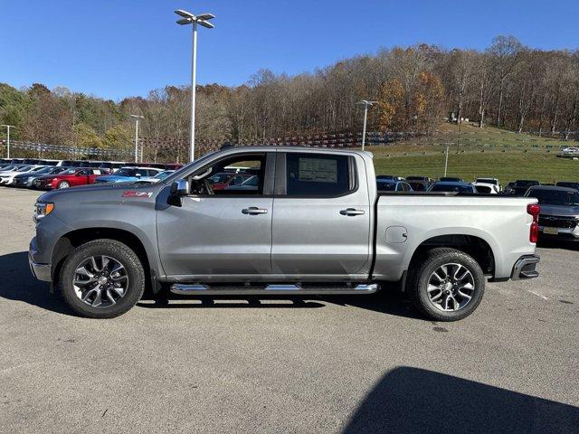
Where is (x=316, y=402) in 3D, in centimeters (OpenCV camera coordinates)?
(19, 135, 328)

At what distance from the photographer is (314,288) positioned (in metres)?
4.91

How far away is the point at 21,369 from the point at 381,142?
75.1 metres

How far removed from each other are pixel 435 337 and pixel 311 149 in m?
2.41

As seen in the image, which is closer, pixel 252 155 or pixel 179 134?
pixel 252 155

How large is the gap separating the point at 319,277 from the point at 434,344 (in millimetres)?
1350

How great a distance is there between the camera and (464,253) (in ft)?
17.0

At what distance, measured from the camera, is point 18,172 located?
30609 mm

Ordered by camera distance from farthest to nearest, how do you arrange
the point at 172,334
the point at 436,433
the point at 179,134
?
the point at 179,134
the point at 172,334
the point at 436,433

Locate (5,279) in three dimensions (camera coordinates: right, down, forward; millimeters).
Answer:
(-3964, 879, 6324)

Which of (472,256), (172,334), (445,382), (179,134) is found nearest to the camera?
(445,382)

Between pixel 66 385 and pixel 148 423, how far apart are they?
899 millimetres

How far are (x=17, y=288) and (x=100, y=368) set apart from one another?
9.77 ft

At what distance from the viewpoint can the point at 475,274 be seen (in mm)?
5078

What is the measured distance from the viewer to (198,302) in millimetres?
5527

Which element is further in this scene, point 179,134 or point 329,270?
point 179,134

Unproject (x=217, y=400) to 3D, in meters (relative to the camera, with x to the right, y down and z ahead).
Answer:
(-0.52, 1.33, 3.26)

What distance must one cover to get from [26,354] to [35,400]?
0.88m

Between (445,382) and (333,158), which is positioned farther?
(333,158)

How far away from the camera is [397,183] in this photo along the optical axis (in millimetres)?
14648

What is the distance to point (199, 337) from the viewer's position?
443 cm

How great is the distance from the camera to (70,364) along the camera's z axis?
3768 millimetres

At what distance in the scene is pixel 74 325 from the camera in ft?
15.3
